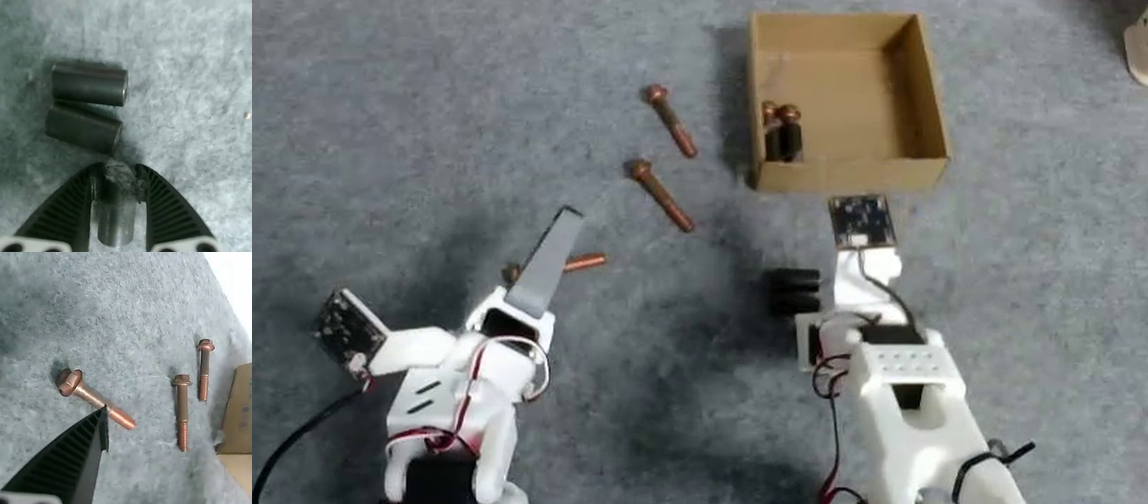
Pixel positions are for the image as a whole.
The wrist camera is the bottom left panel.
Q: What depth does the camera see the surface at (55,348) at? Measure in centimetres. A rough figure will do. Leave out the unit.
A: 19
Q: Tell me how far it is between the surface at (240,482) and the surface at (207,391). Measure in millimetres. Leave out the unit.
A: 110
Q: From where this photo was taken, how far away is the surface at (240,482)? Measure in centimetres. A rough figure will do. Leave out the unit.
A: 32
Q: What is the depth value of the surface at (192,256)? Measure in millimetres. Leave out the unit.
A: 380
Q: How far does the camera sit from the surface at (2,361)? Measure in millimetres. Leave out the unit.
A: 158
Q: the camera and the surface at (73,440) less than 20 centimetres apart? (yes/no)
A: Yes
